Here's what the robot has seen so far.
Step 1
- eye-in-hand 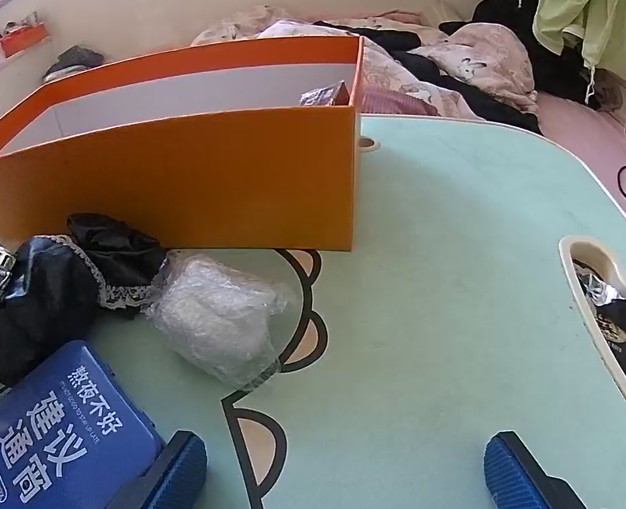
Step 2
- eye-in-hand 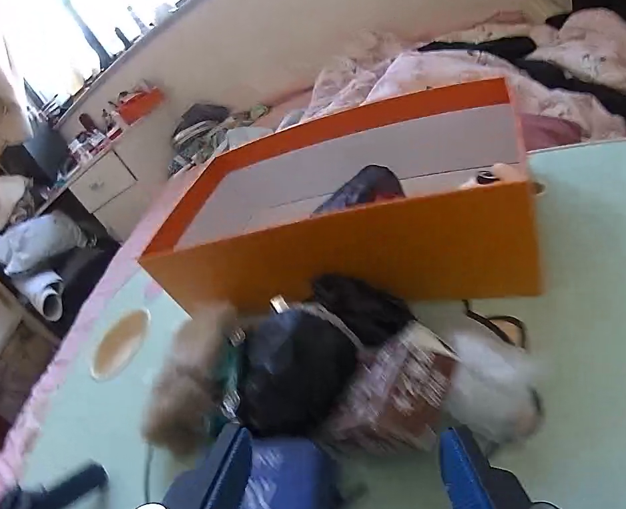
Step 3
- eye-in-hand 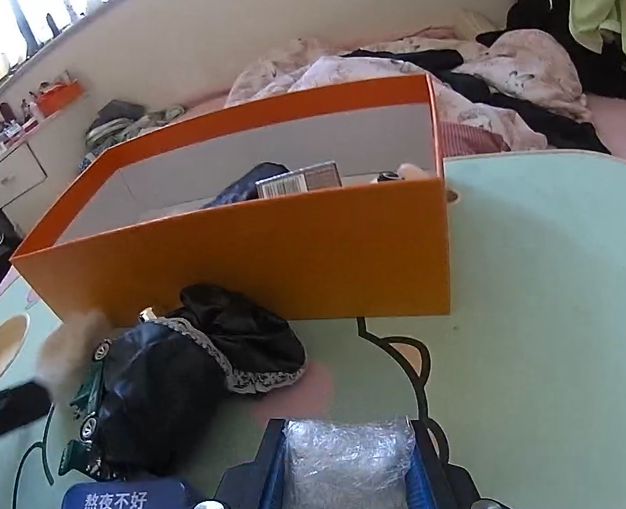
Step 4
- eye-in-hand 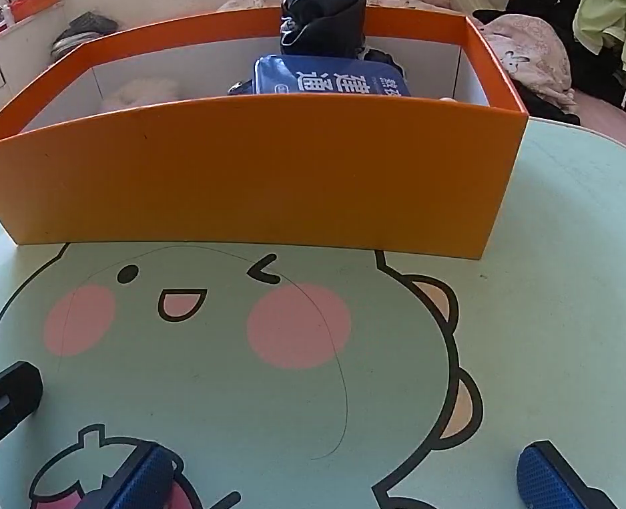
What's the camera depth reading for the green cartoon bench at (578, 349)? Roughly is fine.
It's about 12 centimeters away.
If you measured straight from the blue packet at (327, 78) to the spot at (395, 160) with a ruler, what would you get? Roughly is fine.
Looks like 6 centimeters.
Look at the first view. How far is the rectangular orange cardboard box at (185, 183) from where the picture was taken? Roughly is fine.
16 centimeters.
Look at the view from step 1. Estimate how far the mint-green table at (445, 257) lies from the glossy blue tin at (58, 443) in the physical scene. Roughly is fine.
~17 centimeters
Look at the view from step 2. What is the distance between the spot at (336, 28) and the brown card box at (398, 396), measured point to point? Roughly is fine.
About 144 centimeters, straight-line.
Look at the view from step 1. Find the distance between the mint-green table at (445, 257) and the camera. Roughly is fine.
About 17 centimeters.
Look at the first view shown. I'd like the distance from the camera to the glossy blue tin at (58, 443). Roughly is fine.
It's about 10 centimeters away.
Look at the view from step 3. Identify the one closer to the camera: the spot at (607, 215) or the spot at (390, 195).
It's the spot at (390, 195).
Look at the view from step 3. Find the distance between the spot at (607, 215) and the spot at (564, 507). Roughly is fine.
Best guess: 17 centimeters.
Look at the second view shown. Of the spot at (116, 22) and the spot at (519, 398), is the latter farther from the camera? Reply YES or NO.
NO
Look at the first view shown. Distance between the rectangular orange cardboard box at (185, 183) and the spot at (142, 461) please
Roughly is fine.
Straight line: 11 centimeters.
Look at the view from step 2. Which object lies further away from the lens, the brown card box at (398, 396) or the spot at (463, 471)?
Probably the brown card box at (398, 396).
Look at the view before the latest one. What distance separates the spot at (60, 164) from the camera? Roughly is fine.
132 centimeters, roughly.
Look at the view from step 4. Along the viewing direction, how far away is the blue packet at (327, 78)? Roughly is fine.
Looks like 16 centimeters.
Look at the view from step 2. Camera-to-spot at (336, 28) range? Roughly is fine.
Roughly 129 centimeters from the viewpoint.
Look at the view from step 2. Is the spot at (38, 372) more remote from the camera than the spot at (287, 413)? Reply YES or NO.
YES
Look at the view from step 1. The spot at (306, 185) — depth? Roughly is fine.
Approximately 16 centimeters.
